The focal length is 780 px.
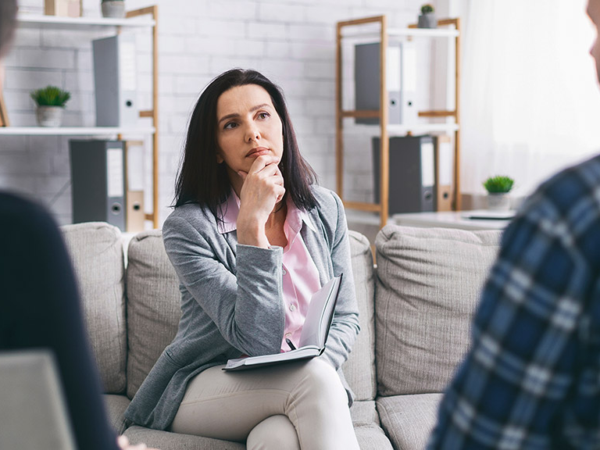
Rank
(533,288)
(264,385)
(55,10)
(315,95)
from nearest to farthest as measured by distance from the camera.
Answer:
(533,288) < (264,385) < (55,10) < (315,95)

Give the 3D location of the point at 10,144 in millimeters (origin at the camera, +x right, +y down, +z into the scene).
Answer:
(-1216, -337, 3225)

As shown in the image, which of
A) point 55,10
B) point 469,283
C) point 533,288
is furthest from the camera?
point 55,10

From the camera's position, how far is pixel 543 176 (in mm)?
3499

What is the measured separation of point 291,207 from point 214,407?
56cm

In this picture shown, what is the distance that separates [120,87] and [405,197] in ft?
4.60

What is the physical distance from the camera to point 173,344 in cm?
183

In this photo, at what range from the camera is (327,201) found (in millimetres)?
2067

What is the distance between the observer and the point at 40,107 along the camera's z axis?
3024 millimetres

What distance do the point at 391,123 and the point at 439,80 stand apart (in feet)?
2.19

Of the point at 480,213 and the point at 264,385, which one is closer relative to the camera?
the point at 264,385

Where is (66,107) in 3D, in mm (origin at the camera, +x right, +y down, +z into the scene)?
(-999, -504, 3303)

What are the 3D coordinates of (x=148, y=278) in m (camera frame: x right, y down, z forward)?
(-0.42, 0.15, 2.14)

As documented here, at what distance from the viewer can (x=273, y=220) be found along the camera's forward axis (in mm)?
2001

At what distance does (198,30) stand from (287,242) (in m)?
1.88

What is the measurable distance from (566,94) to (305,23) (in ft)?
4.07

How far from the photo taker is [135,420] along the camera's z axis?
6.03ft

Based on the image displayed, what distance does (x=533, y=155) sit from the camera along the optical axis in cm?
352

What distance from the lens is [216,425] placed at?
170 centimetres

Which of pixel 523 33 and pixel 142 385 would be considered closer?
pixel 142 385

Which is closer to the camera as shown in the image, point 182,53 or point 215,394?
point 215,394

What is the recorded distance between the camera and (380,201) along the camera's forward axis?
356cm

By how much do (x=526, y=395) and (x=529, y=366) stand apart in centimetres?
3
